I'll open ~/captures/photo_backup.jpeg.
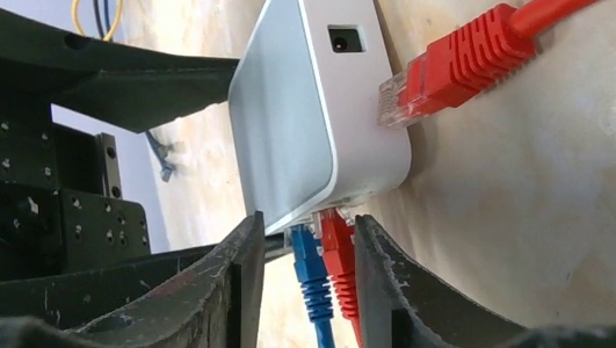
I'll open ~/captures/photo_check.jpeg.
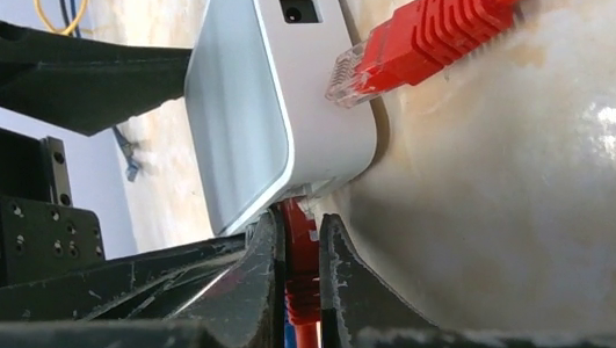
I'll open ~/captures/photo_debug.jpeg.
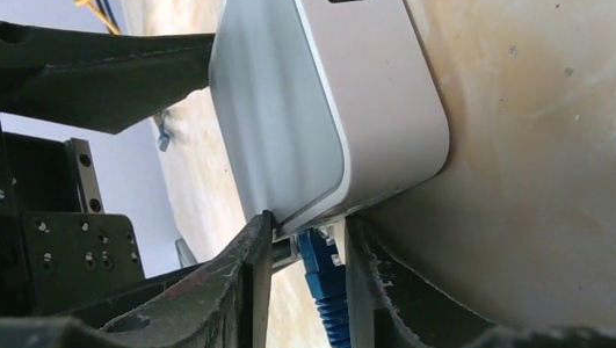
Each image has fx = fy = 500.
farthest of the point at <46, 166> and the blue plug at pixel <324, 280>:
point at <46, 166>
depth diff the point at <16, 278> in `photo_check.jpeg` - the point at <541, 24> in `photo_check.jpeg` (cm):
9.6
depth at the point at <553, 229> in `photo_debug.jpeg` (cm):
8.0
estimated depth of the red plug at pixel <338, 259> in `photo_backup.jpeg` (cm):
15.5
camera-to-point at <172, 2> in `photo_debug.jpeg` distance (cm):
34.8
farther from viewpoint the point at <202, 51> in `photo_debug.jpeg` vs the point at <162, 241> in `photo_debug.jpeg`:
point at <162, 241> in `photo_debug.jpeg`
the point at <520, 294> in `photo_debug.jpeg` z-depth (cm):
9.1
